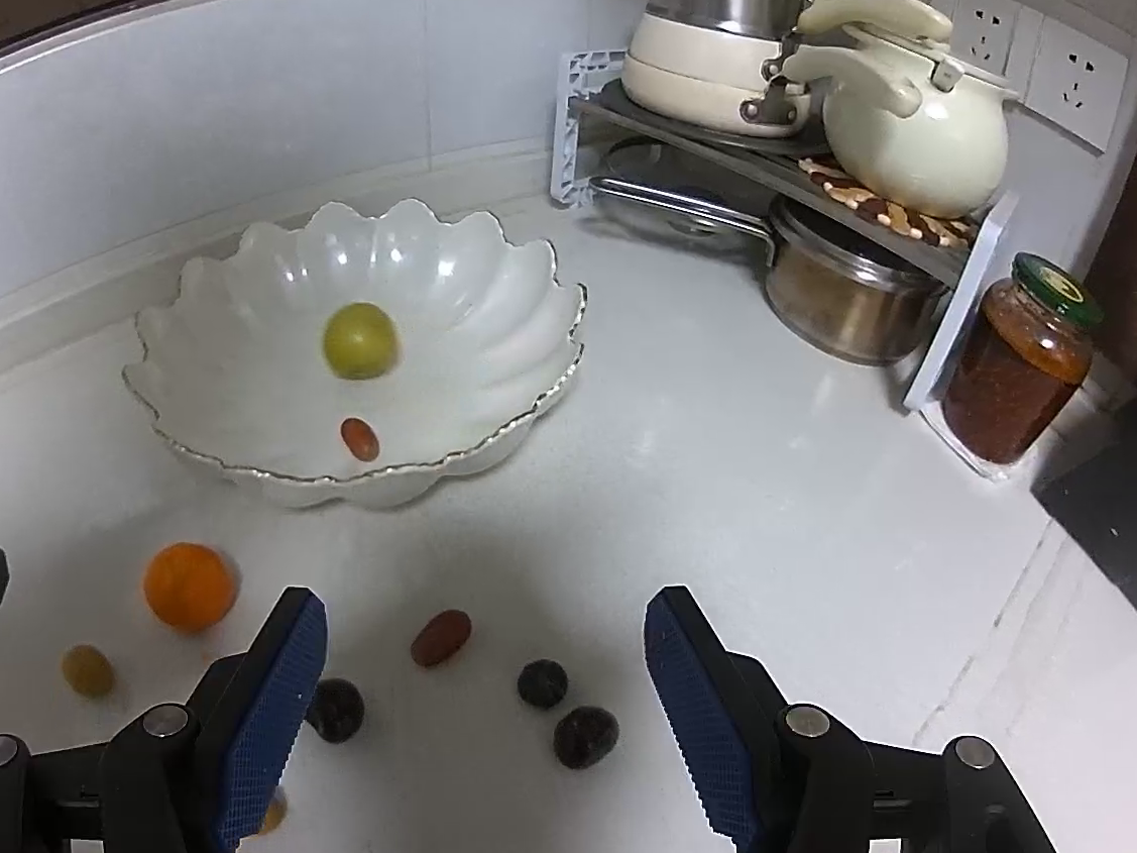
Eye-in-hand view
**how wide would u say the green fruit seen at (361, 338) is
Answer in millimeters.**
48 millimeters

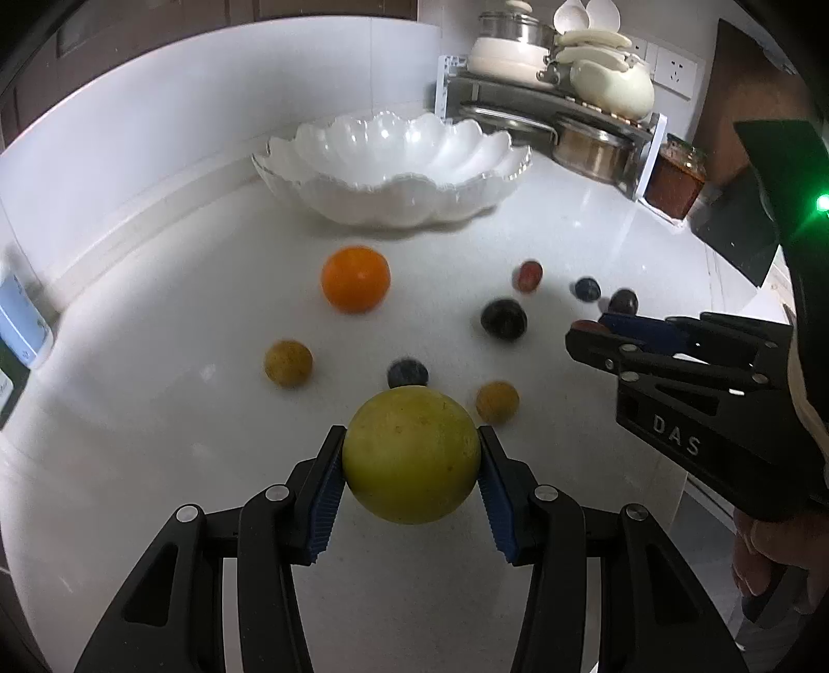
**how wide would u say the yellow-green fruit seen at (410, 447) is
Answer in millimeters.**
43 millimeters

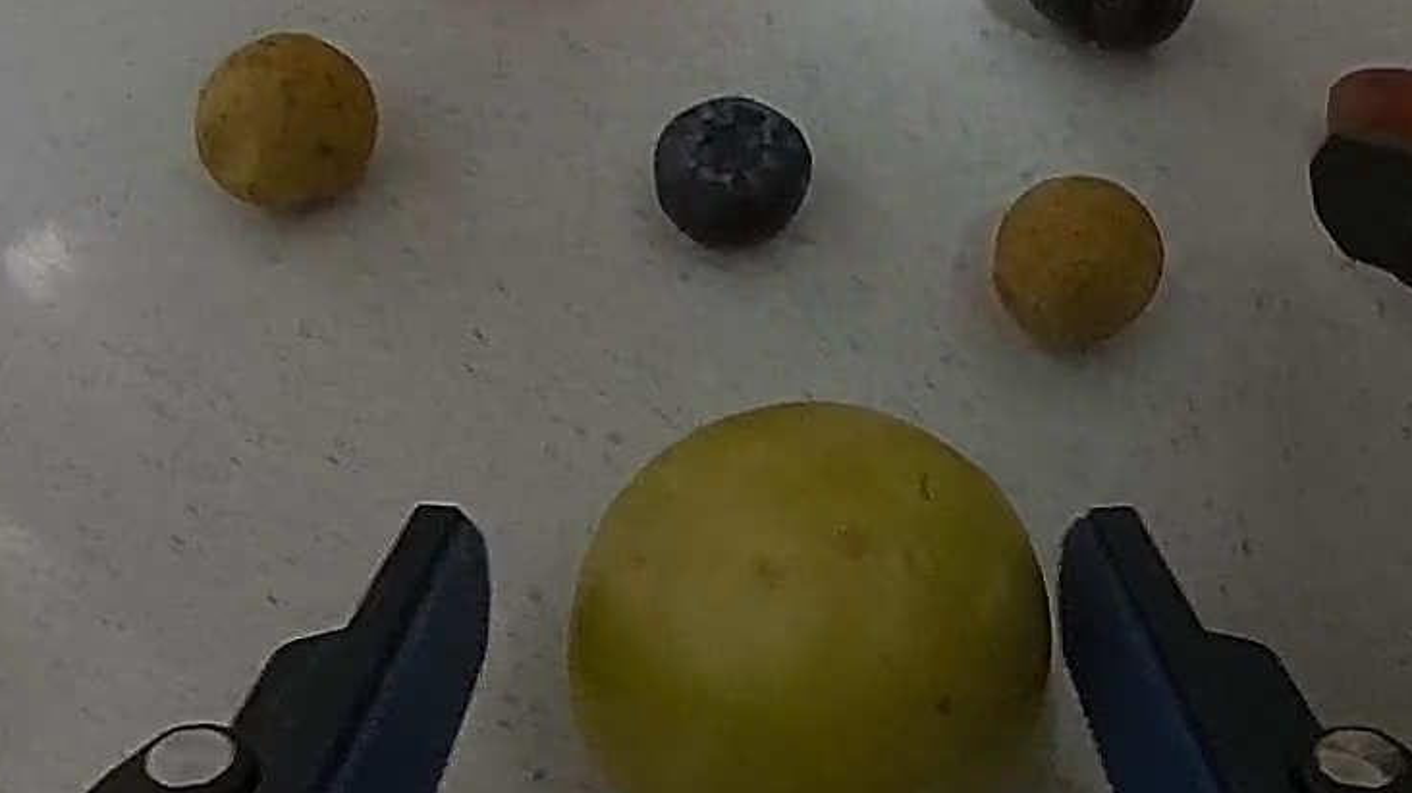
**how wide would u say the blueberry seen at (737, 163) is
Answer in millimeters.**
22 millimeters

